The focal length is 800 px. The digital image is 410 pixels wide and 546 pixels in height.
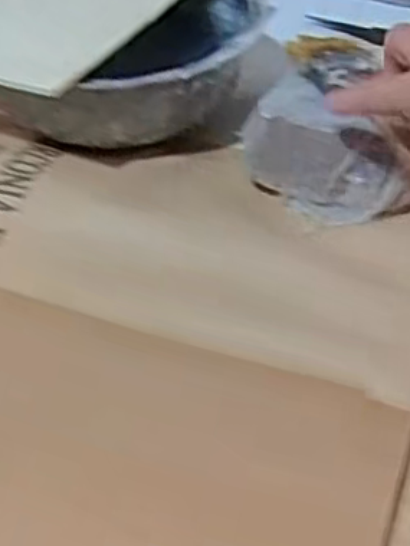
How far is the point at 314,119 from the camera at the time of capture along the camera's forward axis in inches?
20.02

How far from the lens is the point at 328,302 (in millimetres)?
473

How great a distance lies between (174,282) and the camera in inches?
19.43

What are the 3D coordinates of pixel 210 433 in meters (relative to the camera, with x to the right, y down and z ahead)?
(0.003, 0.082, 0.403)

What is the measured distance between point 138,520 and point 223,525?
39 mm

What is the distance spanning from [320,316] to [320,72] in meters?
0.171

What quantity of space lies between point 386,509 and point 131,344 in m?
0.164

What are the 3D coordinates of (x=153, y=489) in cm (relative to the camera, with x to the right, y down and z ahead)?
(-2.5, 10.4, 37.9)

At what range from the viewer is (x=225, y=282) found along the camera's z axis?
0.489m

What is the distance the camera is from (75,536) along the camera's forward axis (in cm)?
36.1

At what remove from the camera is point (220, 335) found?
17.90 inches

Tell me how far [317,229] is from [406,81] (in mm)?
137

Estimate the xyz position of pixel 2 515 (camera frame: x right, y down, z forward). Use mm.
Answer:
(-93, 112, 367)

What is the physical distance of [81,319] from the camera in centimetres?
44.9

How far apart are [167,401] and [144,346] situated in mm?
39

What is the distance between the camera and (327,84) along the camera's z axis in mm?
531

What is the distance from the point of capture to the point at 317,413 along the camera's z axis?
40.8 centimetres
